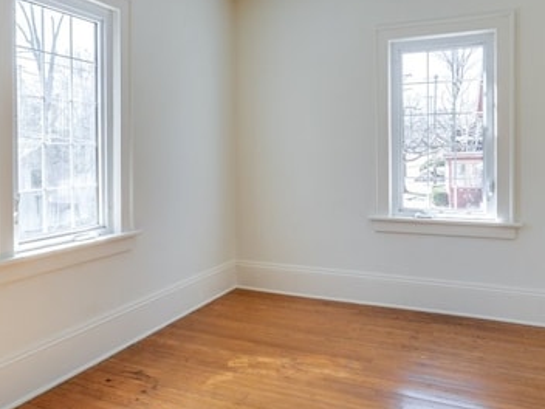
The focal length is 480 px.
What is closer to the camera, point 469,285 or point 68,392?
point 68,392

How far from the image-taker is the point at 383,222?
151 inches

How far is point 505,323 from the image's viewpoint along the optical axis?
353cm

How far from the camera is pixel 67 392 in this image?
2.51m

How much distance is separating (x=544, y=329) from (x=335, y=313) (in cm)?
141

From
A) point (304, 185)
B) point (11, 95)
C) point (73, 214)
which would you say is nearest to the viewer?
point (11, 95)

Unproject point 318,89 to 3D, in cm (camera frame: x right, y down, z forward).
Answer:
(38, -97, 395)

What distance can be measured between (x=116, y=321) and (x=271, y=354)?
969 millimetres

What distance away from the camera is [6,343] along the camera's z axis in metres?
2.33

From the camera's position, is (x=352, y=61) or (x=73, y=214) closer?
(x=73, y=214)

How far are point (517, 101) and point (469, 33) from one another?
600mm

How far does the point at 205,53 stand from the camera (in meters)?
3.78

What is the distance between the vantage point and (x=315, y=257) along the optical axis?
13.5 feet

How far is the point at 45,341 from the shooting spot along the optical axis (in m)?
2.54

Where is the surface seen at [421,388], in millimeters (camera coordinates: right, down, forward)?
(761, 928, 2577)

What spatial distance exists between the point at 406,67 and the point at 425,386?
2.31m

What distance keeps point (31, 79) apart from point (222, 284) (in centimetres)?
238

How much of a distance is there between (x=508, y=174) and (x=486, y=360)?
50.9 inches

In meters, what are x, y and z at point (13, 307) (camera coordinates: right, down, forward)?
(-1.26, 0.49, 2.35)

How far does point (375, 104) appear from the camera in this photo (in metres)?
3.76

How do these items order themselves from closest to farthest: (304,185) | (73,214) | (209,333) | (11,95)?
1. (11,95)
2. (73,214)
3. (209,333)
4. (304,185)

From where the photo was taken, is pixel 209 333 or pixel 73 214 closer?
pixel 73 214

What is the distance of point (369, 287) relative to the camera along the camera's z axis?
3.94m
